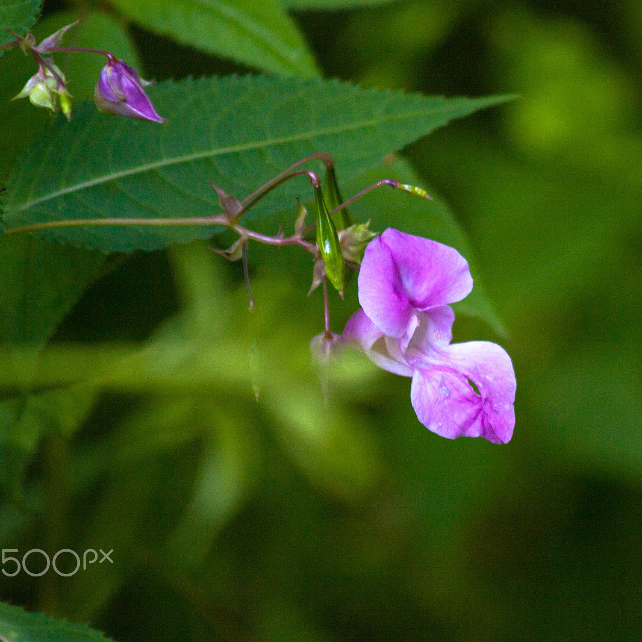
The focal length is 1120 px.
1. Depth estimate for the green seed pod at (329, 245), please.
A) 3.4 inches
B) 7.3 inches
B
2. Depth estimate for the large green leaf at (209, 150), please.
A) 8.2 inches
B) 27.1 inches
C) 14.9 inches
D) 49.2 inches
A
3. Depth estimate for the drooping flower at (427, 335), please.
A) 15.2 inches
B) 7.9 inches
B
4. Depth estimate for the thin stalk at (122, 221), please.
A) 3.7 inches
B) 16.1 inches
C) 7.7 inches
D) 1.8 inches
C
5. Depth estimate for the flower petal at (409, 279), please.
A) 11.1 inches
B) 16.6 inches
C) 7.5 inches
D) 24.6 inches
C
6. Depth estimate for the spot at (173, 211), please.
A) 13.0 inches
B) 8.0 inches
B
